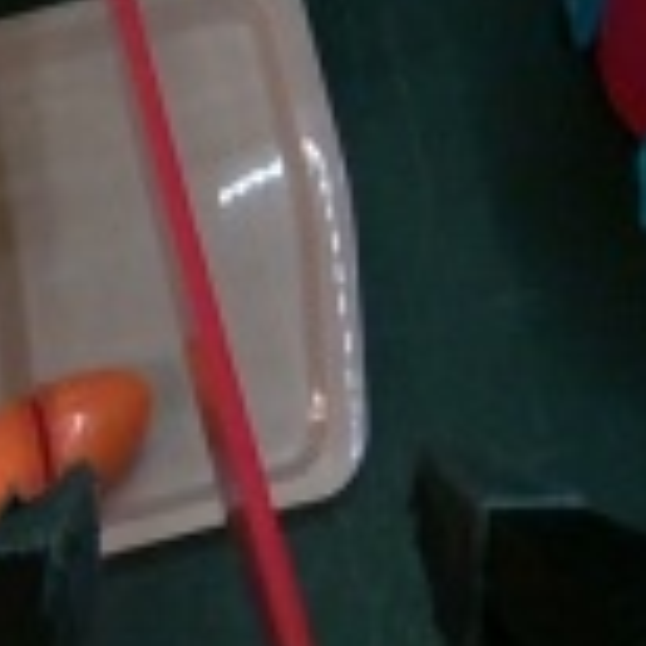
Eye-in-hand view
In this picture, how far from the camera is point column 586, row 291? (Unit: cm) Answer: It's about 34.2 centimetres away.
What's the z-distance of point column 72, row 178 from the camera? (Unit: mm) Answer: About 342 millimetres.
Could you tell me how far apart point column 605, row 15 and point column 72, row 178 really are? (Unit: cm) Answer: Close to 18.4 centimetres.
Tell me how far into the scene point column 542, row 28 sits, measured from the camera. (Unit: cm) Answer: The depth is 36.2 centimetres.
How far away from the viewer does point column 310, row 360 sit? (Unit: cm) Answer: It's 33.0 centimetres away.
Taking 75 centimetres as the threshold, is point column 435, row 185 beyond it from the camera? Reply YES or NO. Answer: NO
